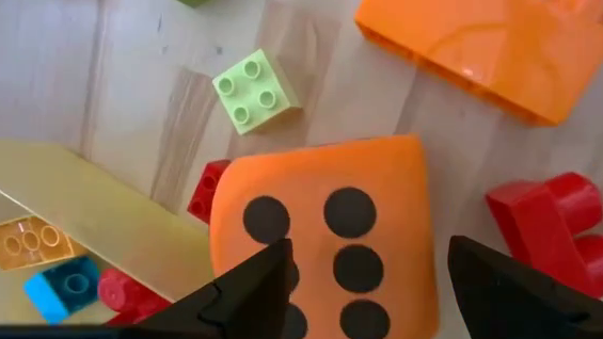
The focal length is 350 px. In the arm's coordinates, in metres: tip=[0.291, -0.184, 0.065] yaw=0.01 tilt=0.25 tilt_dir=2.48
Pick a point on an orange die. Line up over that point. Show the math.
Orange die: pixel (328, 255)
Where the gripper would land: (371, 250)
Error right in the picture ≈ -0.014 m
Error up in the picture ≈ -0.003 m
Picture right, in the arm's axes = (cos(yaw), sin(yaw)) = (cos(0.01), sin(0.01)) = (1.000, 0.010)
Picture up, in the arm's axes = (-sin(yaw), cos(yaw)) = (-0.010, 1.000)
Move = error right × picture right + error up × picture up = -0.014 × (1.000, 0.010) + (-0.003) × (-0.010, 1.000) = (-0.014, -0.003) m
Target = tip + move = (0.291, -0.184) + (-0.014, -0.003) = (0.277, -0.187) m
Distance to move = √((-0.014)² + (-0.003)²) = 0.014 m
Lined up before moving (within 0.02 m)? 0.014 < 0.02, so yes
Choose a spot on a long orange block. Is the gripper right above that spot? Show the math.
Long orange block: pixel (488, 51)
Where the gripper would land: (371, 250)
Error right in the picture ≈ 0.041 m
Error up in the picture ≈ 0.068 m
Picture right, in the arm's axes = (cos(yaw), sin(yaw)) = (cos(0.01), sin(0.01)) = (1.000, 0.010)
Picture up, in the arm's axes = (-sin(yaw), cos(yaw)) = (-0.010, 1.000)
Move = error right × picture right + error up × picture up = 0.041 × (1.000, 0.010) + 0.068 × (-0.010, 1.000) = (0.040, 0.068) m
Target = tip + move = (0.291, -0.184) + (0.040, 0.068) = (0.331, -0.116) m
Distance to move = √(0.040² + 0.068²) = 0.079 m
Lined up (within 0.02 m)? 0.079 ≥ 0.02, so no
